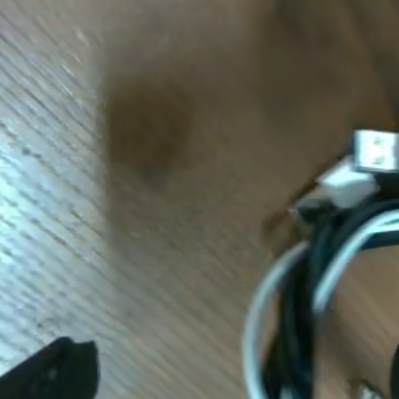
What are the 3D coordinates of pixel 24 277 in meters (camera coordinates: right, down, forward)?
(-0.050, 0.022, 0.141)

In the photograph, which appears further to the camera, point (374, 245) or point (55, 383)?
point (374, 245)

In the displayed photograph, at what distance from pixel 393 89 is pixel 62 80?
0.322 feet

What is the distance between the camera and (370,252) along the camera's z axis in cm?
15.7

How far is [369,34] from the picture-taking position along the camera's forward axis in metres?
0.137

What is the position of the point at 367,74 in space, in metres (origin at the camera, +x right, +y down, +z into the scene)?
(0.052, -0.038, 0.140)

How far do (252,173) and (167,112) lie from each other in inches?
1.24

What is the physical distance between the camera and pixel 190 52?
13.1cm

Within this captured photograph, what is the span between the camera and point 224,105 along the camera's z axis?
0.448ft

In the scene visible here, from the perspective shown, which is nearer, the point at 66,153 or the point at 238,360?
the point at 66,153

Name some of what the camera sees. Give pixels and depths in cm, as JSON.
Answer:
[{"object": "silver USB plug", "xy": [376, 151], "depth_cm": 13.6}]

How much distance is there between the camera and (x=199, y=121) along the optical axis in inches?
5.38

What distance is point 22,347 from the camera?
0.479 ft

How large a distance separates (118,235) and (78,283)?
0.061 feet

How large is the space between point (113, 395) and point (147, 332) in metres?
0.024

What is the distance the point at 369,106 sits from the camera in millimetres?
143

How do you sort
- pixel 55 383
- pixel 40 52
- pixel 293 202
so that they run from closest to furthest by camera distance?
pixel 55 383 < pixel 40 52 < pixel 293 202

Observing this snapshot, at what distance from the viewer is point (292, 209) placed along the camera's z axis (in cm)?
14.8
